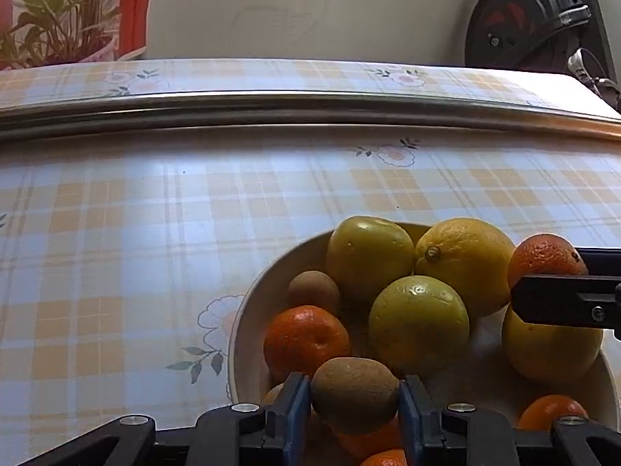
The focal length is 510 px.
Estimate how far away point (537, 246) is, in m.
0.196
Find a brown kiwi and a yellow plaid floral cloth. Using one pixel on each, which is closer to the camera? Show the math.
Brown kiwi: pixel (355, 392), depth ≈ 14.0 cm
Yellow plaid floral cloth: pixel (55, 267), depth ≈ 25.1 cm
Compare the depths: 14.0 < 25.1
Answer: brown kiwi
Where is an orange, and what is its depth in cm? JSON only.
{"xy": [545, 257], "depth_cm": 19.2}
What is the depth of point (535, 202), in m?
0.394
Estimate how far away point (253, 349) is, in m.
0.220
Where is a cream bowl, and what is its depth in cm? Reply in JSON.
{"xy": [243, 323], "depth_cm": 22.2}
